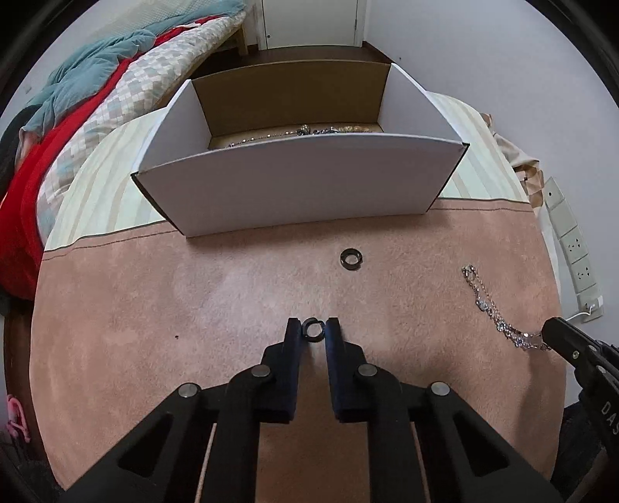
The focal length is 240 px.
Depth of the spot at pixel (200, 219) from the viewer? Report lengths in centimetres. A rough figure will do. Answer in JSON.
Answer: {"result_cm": 13}
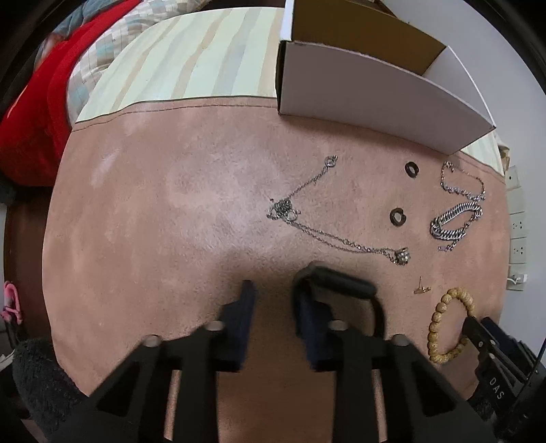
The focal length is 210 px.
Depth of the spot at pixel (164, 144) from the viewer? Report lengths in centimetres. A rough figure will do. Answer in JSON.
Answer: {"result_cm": 14}
